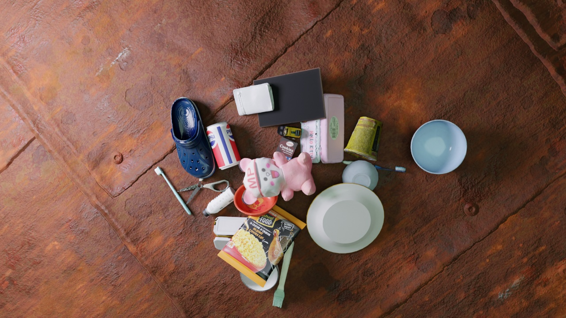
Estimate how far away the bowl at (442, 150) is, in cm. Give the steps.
Edges: (410, 146), (467, 146)
Physical span: about 16.1 cm
Apparent span = 467 - 410 = 57 px
Focal length: about 410 px
Depth = focal length * physical span / apparent span = 410 * 16.1 / 57 = 115.8 cm
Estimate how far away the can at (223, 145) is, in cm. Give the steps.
Edges: (216, 123), (230, 167)
Physical span: about 13.7 cm
Apparent span = sqrt((230 - 216)^2 + (167 - 123)^2) = 46 px
Depth = focal length * physical span / apparent span = 410 * 13.7 / 46 = 122.1 cm
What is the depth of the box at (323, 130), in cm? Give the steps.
Edges: (324, 93), (324, 163)
Physical span: about 20.4 cm
Apparent span = 163 - 93 = 70 px
Depth = focal length * physical span / apparent span = 410 * 20.4 / 70 = 119.5 cm
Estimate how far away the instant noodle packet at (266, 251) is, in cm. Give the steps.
Edges: (284, 209), (240, 272)
Physical span: about 22.2 cm
Apparent span = sqrt((284 - 240)^2 + (272 - 209)^2) = 77 px
Depth = focal length * physical span / apparent span = 410 * 22.2 / 77 = 118.2 cm
